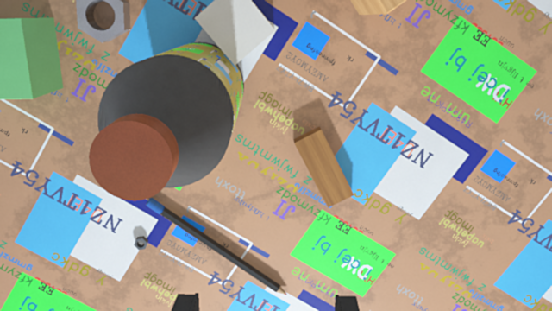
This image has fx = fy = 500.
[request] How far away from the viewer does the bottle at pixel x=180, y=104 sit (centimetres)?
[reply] 20.9
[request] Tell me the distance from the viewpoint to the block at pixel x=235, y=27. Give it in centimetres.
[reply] 31.3
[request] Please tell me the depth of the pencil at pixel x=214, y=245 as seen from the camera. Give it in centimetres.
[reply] 40.3
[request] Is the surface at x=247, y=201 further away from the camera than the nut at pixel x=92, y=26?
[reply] yes
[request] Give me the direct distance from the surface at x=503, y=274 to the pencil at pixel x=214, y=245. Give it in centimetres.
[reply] 24.6
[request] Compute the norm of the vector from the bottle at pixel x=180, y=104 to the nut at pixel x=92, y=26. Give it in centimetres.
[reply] 17.9
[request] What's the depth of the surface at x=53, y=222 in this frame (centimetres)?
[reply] 40.2
